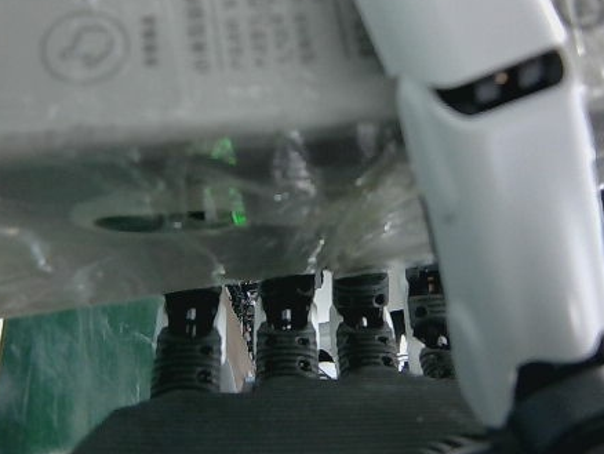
quick q: the surface at (312, 387) farther from cam than the surface at (193, 109)? Answer: Yes
What is the depth separation between the surface at (323, 178) and the surface at (204, 297), the farther of the two (millimetres)? Number only. Answer: 75
Where along the depth axis is the surface at (335, 446), counting from the camera (millimetres)? Number only. Answer: 105
Next, the distance between the surface at (323, 178) and the surface at (535, 398). Measure in millimetres. Number only. Answer: 48
Tell me if the surface at (535, 398) is nearer to the camera than 200mm. Answer: Yes
Distance of the surface at (443, 29) from the lens (millimetres)? Number only. Answer: 82
What distance separates the surface at (193, 109) from the surface at (312, 387) (millimetres)? Number only. Answer: 61
